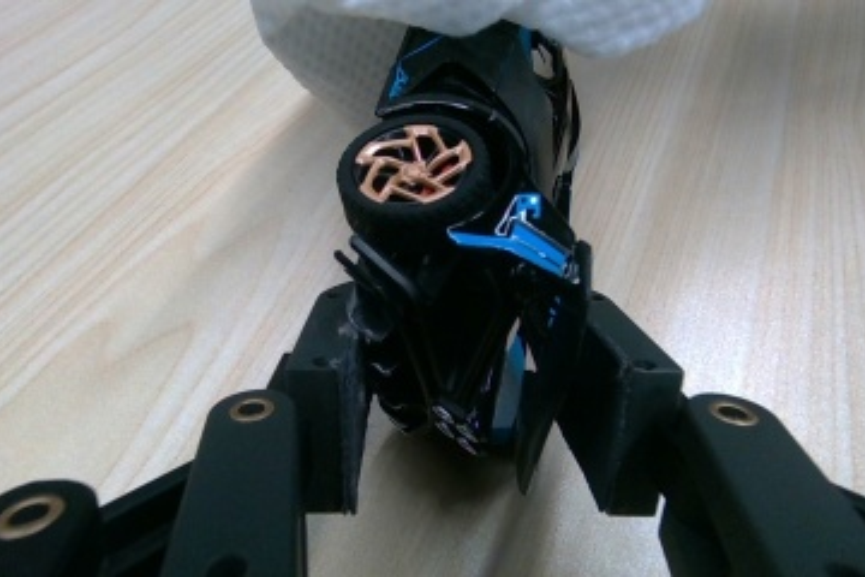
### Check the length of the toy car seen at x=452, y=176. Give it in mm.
71 millimetres

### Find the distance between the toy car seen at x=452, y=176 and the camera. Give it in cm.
7.8 centimetres

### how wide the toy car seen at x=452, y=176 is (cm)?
3.3 centimetres

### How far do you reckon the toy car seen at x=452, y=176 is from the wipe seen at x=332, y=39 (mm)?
62 millimetres

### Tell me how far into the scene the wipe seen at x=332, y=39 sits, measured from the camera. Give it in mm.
118 millimetres

